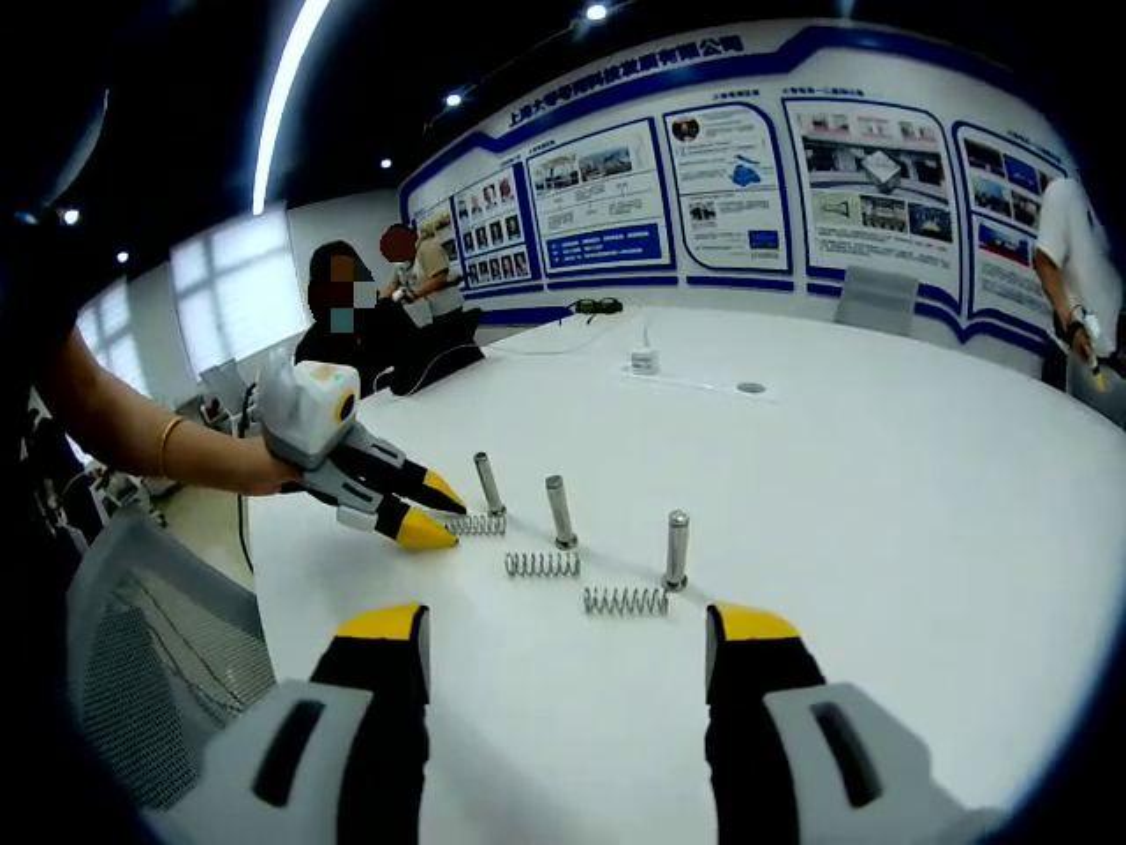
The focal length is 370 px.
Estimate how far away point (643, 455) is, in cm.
36.4
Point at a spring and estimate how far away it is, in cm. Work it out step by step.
Pixel: (530, 564)
Edge pixels: (505, 565), (579, 565)
Size in pixels = 579 − 505 = 74 px
True size ≈ 5.2 cm
Depth = focal length × true size ÷ size in pixels = 370 × 5.2 ÷ 74 = 26.0 cm
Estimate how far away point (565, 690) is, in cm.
16.3
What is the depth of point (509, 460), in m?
0.39
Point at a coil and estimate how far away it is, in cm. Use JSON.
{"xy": [475, 523], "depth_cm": 30.3}
